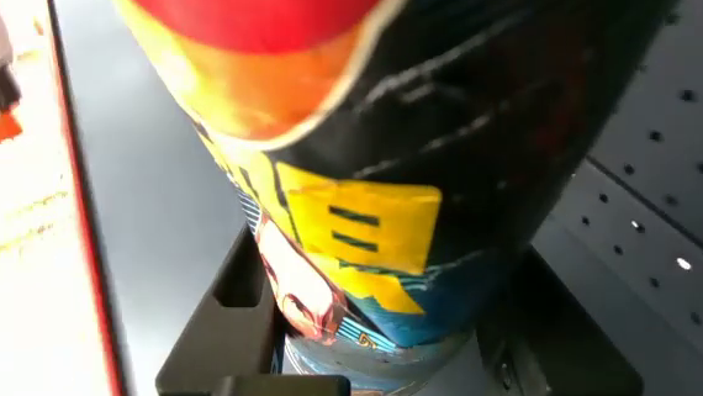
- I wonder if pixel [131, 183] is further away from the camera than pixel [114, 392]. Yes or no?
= yes
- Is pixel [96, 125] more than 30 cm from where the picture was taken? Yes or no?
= yes
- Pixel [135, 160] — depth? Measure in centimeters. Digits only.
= 33.7
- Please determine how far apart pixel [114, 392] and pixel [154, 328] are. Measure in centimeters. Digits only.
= 4.0
